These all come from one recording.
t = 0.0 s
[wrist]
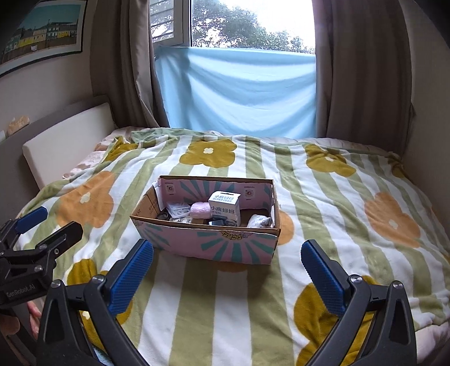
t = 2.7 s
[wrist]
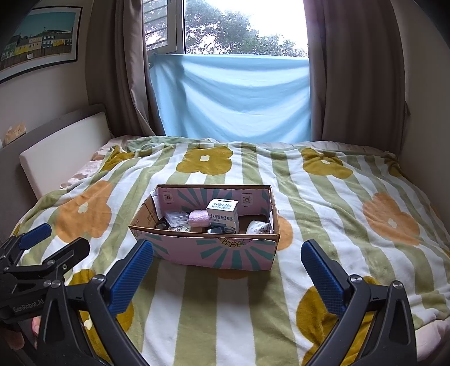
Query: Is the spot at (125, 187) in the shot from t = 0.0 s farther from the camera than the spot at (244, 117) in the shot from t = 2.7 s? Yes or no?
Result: no
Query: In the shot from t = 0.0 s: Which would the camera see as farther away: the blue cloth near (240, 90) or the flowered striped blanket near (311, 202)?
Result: the blue cloth
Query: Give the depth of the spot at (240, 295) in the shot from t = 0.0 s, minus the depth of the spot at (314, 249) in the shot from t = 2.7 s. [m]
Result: 0.201 metres
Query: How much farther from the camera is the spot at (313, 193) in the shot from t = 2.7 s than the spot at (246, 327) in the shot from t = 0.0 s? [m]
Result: 0.318 metres
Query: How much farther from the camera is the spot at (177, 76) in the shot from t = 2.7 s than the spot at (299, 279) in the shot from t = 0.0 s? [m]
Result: 0.738 metres
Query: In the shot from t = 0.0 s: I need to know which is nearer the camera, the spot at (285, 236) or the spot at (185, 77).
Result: the spot at (285, 236)
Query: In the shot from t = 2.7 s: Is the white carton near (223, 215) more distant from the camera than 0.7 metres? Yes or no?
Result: no
